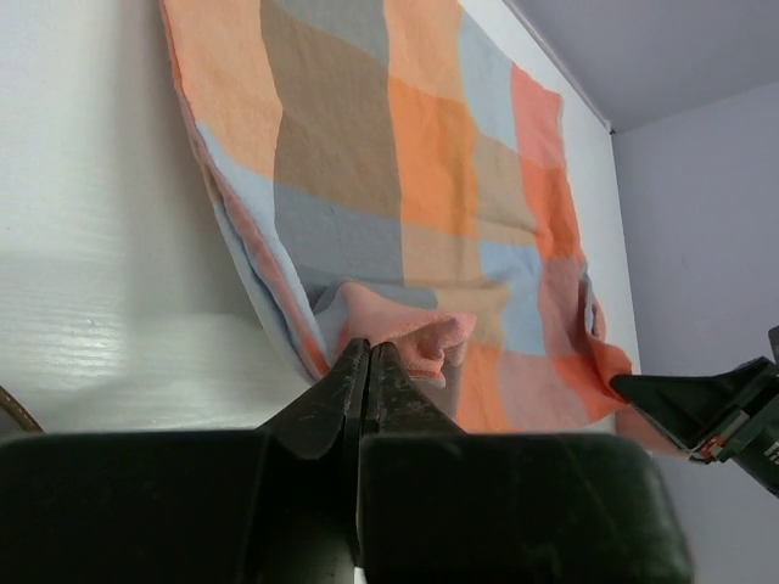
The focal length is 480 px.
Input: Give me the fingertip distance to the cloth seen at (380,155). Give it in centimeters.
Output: 18.0 centimeters.
